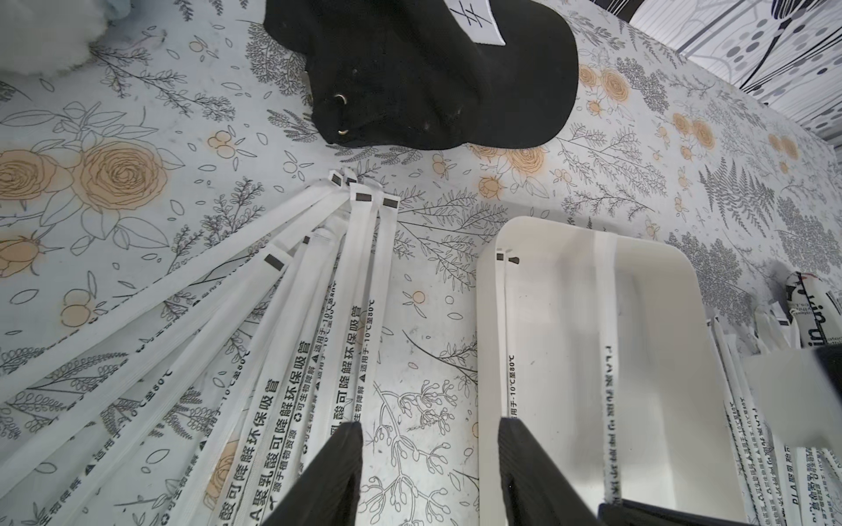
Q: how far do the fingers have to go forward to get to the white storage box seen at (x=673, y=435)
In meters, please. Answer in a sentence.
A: In the gripper's forward direction, the gap from the tips to the white storage box seen at (x=673, y=435) measures 0.088m.
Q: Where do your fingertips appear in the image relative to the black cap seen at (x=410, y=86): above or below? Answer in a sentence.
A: In the image, the fingertips are below the black cap seen at (x=410, y=86).
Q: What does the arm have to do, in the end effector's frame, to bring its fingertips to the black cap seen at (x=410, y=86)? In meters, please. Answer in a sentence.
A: The TCP reaches the black cap seen at (x=410, y=86) after a tool-frame translation of 0.009m left, 0.098m up and 0.164m forward.
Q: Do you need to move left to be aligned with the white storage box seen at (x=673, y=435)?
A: No.
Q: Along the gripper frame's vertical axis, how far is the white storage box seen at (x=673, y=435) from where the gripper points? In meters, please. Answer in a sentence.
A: For the arm to point straight at the white storage box seen at (x=673, y=435), its up/down shift in the end effector's frame is 0.129m down.
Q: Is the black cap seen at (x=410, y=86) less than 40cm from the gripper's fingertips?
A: Yes.
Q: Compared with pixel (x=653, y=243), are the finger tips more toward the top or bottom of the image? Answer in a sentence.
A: The finger tips are nearer the bottom of the image than pixel (x=653, y=243).
